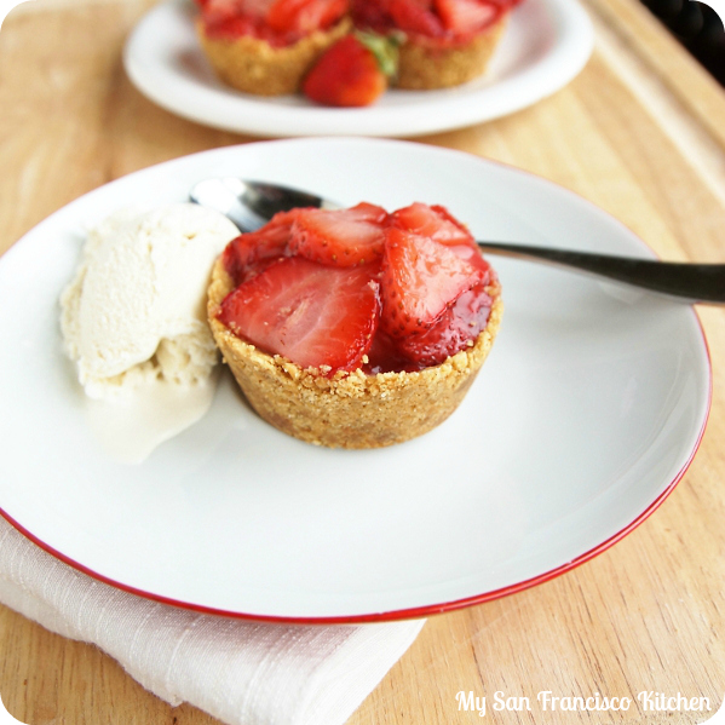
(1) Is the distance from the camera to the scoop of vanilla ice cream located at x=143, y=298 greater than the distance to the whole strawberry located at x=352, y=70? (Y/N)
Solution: N
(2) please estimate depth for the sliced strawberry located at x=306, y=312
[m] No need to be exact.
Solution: 0.28
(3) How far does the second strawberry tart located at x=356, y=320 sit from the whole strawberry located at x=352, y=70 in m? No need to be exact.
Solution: 0.19
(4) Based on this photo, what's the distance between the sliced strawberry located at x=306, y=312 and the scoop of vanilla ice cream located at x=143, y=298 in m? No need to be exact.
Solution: 0.05
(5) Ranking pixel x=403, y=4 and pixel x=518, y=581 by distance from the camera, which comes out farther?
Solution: pixel x=403, y=4
